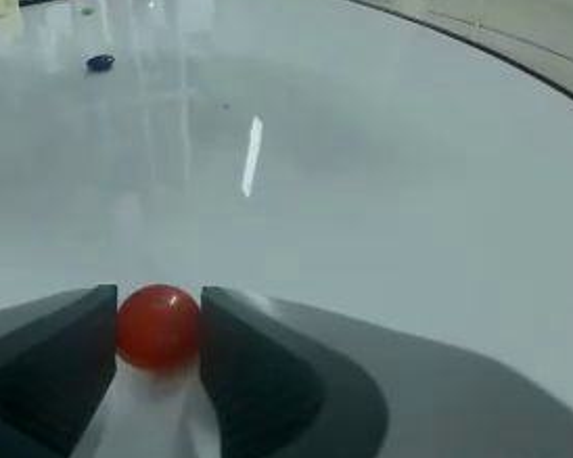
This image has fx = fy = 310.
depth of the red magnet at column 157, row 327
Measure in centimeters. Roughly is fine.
about 11 centimeters
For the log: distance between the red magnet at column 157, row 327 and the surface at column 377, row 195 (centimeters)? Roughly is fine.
about 13 centimeters
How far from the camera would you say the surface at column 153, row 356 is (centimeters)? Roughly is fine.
about 11 centimeters
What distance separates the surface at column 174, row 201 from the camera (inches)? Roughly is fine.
about 6 inches
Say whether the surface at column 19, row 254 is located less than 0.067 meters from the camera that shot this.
no
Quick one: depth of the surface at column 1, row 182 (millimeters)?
about 131 millimeters
